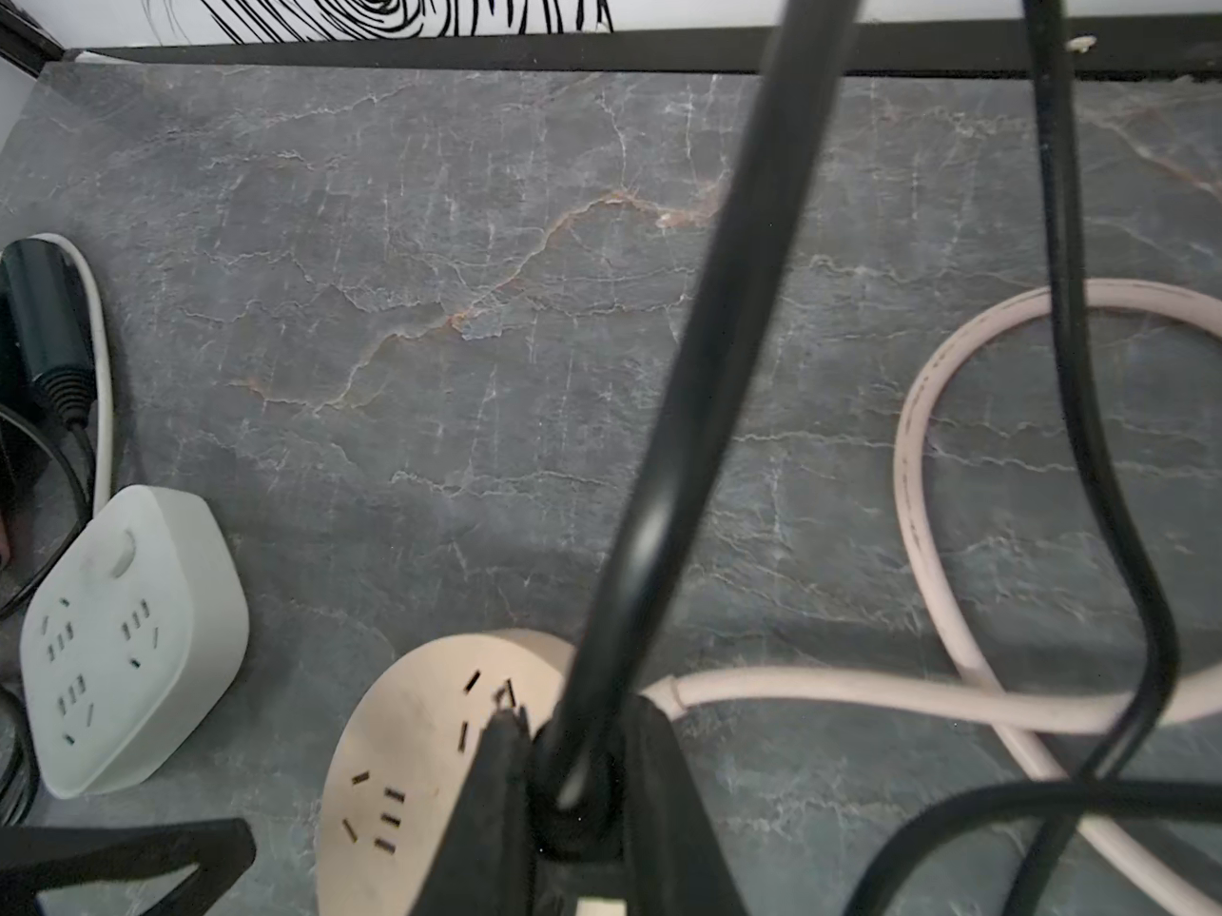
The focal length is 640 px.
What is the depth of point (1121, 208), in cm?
18.2
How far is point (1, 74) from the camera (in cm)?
56.1
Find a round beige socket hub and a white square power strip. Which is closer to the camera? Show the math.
Round beige socket hub: at (421, 715), depth ≈ 19.7 cm
White square power strip: at (136, 615), depth ≈ 26.0 cm
Depths: 19.7 < 26.0
Closer to the camera: round beige socket hub
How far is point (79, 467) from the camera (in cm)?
34.0
